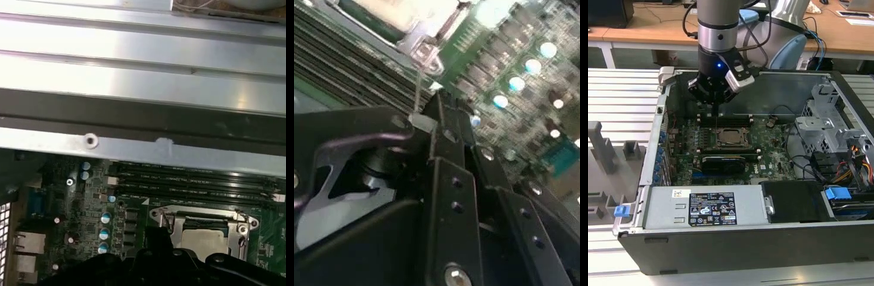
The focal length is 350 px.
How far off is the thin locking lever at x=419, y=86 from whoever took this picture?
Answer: 8.4 inches.
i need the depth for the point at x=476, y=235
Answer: 3.0 inches.
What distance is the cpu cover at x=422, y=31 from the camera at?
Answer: 7.5 inches.
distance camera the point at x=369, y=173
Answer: 4.2 inches.
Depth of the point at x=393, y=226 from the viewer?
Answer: 3.0 inches.
